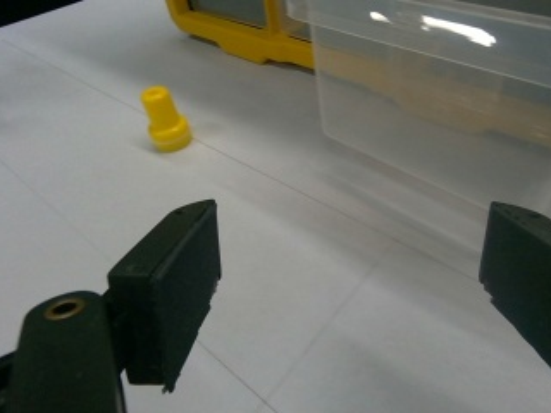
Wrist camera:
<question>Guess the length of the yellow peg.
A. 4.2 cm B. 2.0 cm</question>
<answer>A</answer>
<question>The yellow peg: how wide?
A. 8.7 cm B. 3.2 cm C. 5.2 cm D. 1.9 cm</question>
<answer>D</answer>
